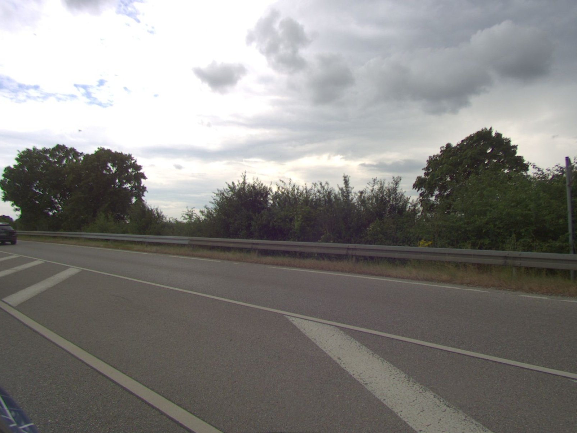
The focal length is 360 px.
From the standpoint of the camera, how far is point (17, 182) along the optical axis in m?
36.5

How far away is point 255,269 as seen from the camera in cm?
1078

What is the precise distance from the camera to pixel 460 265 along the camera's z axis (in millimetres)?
9945

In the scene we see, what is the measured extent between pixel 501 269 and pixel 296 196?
8513 millimetres

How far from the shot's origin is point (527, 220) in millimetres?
8820

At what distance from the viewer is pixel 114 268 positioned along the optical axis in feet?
36.9

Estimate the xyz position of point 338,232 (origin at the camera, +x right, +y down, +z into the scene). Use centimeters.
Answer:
(179, 56, 1297)

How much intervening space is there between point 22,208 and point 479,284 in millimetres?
42807

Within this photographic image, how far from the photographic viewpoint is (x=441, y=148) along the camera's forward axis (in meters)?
30.8

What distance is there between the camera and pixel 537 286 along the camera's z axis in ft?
23.5

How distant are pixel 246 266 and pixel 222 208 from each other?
658 cm

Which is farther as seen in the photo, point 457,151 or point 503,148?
point 457,151

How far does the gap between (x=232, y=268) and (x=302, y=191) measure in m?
5.64

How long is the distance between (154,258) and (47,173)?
30.8 metres

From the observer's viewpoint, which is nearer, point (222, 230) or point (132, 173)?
point (222, 230)

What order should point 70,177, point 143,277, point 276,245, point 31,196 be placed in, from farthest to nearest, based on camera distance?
point 31,196 → point 70,177 → point 276,245 → point 143,277

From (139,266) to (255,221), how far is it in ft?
17.1

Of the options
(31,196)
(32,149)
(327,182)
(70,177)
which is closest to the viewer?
(327,182)

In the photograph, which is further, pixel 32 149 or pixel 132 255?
pixel 32 149

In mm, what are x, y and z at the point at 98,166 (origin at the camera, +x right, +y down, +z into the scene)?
(-18075, -4644, 33839)

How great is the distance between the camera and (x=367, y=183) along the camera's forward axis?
1567 centimetres

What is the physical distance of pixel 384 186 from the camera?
1317 centimetres

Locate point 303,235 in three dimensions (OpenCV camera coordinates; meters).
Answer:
(0.57, 0.69, 13.37)
